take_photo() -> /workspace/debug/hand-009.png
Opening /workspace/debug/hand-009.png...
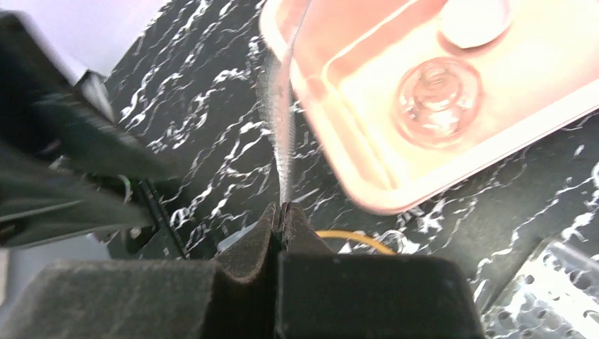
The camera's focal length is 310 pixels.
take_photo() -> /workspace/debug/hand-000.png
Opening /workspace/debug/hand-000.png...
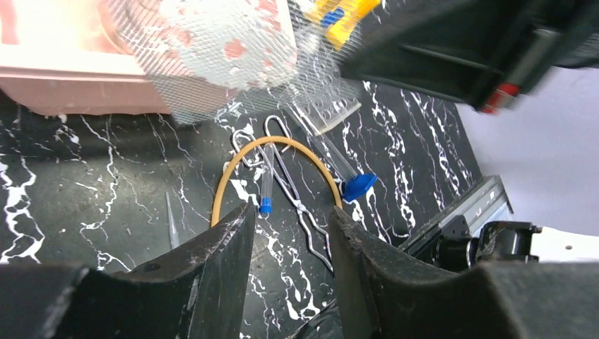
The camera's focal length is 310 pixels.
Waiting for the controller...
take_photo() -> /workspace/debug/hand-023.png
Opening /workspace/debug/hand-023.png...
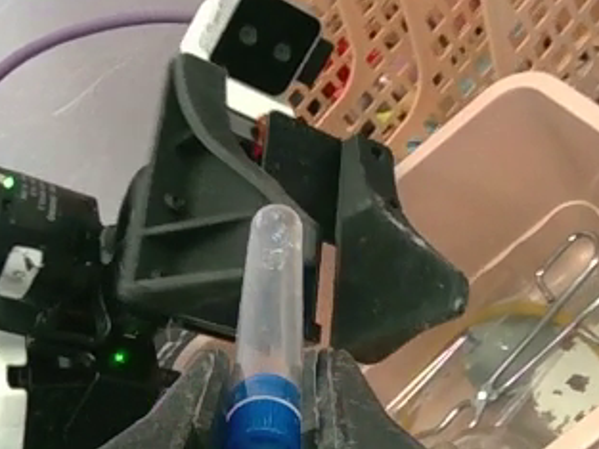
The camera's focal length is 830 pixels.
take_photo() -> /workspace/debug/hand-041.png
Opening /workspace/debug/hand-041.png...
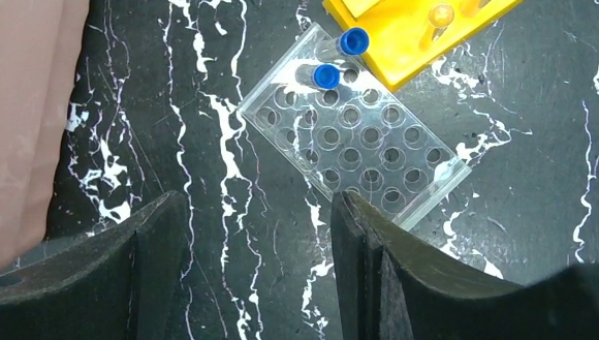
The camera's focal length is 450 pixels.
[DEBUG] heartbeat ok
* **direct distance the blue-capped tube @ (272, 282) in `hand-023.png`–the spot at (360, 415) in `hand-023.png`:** 6.7cm
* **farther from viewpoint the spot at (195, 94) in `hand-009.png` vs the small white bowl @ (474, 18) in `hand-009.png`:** the spot at (195, 94) in `hand-009.png`
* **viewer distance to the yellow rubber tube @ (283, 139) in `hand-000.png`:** 38.4cm
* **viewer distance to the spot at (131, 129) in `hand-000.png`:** 30.2cm
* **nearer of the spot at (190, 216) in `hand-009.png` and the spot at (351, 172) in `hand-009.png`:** the spot at (351, 172) in `hand-009.png`
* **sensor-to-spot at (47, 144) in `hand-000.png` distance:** 26.4cm
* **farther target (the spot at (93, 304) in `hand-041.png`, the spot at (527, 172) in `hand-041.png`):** the spot at (527, 172) in `hand-041.png`
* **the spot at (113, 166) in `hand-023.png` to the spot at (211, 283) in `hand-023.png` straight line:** 64.0cm
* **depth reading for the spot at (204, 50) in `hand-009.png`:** 50.6cm
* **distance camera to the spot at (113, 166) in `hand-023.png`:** 88.3cm
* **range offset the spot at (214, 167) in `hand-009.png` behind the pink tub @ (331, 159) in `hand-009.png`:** 23.3cm
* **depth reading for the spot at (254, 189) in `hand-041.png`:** 32.8cm
